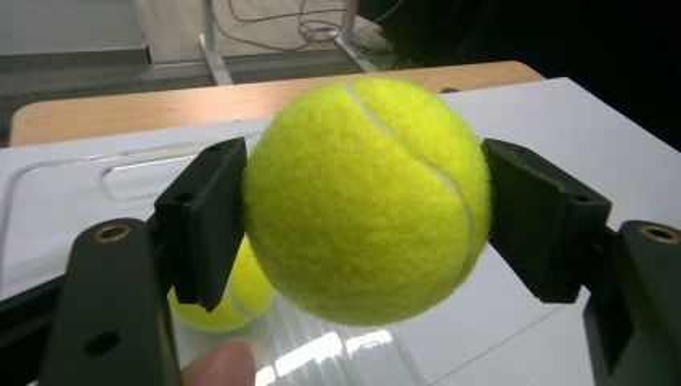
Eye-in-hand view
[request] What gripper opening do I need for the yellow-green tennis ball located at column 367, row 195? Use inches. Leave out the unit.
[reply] 2.1
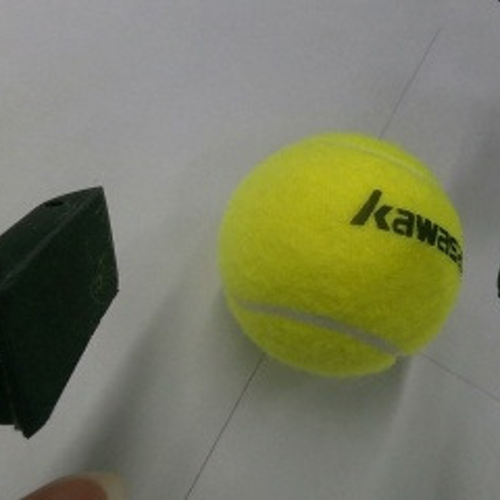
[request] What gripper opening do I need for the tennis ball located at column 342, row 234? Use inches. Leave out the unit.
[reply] 2.3
